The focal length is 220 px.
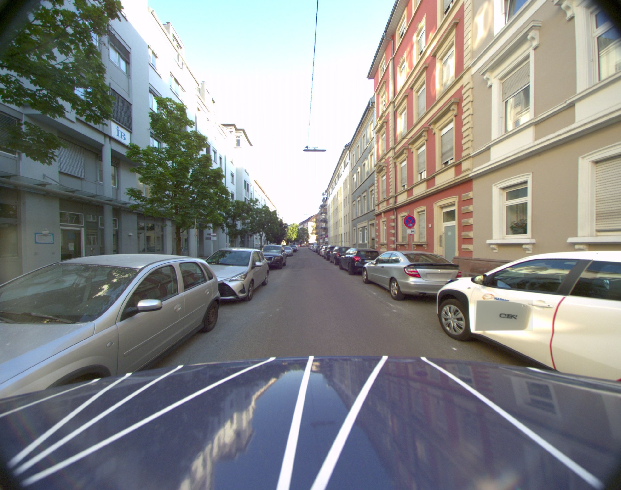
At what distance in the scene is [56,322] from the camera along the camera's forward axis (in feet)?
6.88

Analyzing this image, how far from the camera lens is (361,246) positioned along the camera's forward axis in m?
26.1

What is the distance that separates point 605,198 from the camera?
5033mm

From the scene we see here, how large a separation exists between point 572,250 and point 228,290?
8.82 meters

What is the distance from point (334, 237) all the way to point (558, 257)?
4189cm

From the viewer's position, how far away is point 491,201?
7.91m

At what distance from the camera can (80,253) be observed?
11.9 meters

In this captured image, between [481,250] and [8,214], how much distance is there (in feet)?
56.9

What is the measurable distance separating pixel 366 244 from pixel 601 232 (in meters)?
18.4

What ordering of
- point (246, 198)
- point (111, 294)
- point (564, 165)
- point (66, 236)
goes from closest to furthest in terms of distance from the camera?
point (111, 294) → point (564, 165) → point (66, 236) → point (246, 198)

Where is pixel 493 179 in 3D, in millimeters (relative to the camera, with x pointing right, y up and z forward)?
(6506, 2429, 7788)

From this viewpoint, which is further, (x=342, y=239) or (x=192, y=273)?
(x=342, y=239)

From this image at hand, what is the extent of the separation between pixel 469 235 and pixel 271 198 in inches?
2317

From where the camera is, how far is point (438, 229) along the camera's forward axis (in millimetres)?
11052

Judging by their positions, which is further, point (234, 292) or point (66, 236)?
point (66, 236)

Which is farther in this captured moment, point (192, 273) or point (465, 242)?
point (465, 242)

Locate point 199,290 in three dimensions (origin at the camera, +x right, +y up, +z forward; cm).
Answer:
(-195, -75, 380)

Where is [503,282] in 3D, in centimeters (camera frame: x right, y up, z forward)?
(247, -46, 280)

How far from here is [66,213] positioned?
9.20 metres

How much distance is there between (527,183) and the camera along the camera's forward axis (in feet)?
21.7

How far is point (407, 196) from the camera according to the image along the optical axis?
46.6 feet

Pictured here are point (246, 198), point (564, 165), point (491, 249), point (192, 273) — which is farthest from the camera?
point (246, 198)

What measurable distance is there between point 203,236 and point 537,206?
25659mm
